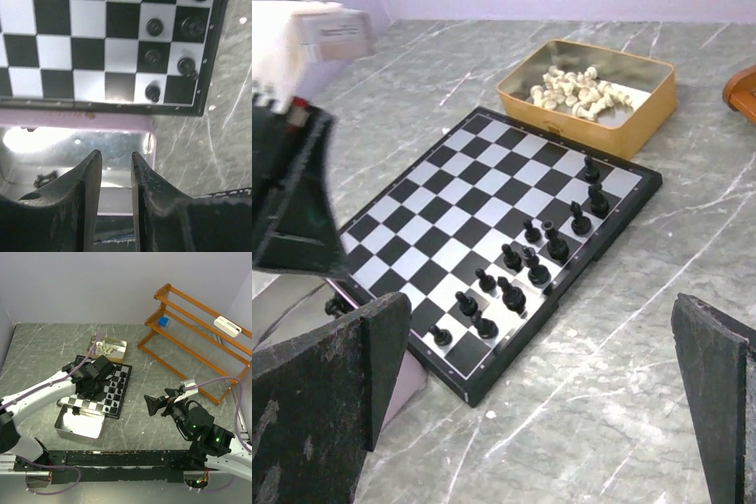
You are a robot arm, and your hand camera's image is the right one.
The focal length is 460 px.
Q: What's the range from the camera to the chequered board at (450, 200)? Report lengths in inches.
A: About 20.3 in.
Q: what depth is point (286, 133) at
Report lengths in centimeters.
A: Its depth is about 25.6 cm.
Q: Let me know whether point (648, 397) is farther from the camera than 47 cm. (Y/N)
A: N
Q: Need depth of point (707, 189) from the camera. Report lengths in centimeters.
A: Its depth is about 42.6 cm.
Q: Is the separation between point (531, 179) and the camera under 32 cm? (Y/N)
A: N
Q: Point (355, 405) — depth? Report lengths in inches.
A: Close to 4.6 in.
